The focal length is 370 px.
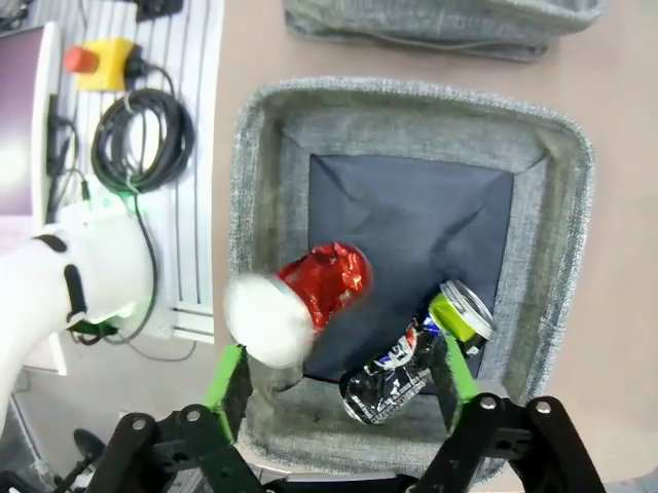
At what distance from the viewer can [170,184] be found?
468mm

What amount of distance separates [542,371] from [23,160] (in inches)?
28.90

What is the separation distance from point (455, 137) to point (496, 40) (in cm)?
8.0

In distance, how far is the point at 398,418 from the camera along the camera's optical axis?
0.312 m

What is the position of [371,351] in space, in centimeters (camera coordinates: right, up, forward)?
(3.7, -8.6, 31.8)

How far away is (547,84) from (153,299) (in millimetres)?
547

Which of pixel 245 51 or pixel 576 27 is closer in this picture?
pixel 576 27

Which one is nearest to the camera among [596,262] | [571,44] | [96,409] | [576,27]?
[576,27]

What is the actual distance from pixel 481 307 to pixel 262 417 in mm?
204

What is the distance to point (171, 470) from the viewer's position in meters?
0.086

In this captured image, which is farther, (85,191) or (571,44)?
(85,191)

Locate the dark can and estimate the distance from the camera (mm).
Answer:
(411, 359), 275 mm

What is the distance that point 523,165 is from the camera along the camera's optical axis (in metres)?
0.251

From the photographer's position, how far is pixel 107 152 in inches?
17.96

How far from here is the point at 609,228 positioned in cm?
26.4

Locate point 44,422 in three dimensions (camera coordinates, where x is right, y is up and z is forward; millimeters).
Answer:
(-1504, -892, 1399)

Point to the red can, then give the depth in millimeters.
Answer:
[320, 293], 246 millimeters

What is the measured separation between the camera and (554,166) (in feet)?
0.758

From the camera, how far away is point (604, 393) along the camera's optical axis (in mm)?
296
